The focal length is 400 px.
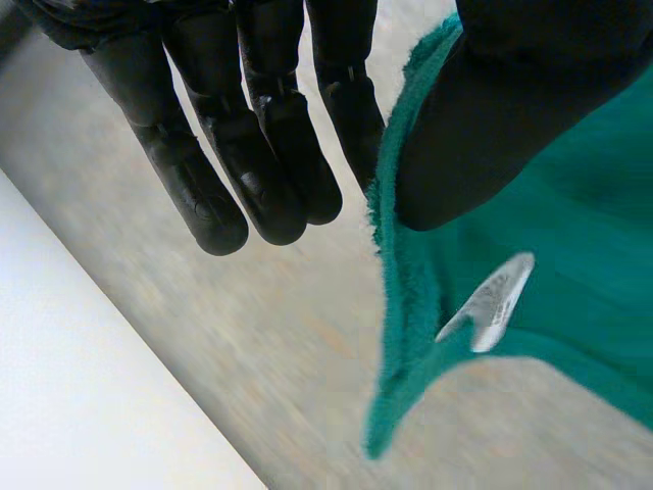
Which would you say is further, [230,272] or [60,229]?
[60,229]

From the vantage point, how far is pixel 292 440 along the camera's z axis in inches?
23.02

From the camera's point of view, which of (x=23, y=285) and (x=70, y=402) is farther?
(x=23, y=285)

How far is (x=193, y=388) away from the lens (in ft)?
2.157

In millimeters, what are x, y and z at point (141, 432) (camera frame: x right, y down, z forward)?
(-273, 270, 583)

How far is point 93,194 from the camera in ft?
2.720

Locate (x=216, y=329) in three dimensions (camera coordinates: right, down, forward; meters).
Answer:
(-0.185, 0.136, 0.671)

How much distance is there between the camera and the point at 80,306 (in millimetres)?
699

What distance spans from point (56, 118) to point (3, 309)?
0.530 metres

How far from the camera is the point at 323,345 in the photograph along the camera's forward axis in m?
0.604

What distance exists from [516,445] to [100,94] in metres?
1.040

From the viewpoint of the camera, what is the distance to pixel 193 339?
0.682 m

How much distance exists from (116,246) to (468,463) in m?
0.708

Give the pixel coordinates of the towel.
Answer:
[603,305]

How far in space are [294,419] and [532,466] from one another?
31.8 cm

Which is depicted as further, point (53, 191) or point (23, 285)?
point (53, 191)

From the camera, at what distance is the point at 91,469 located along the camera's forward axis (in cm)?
50.6

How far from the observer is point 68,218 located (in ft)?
2.733
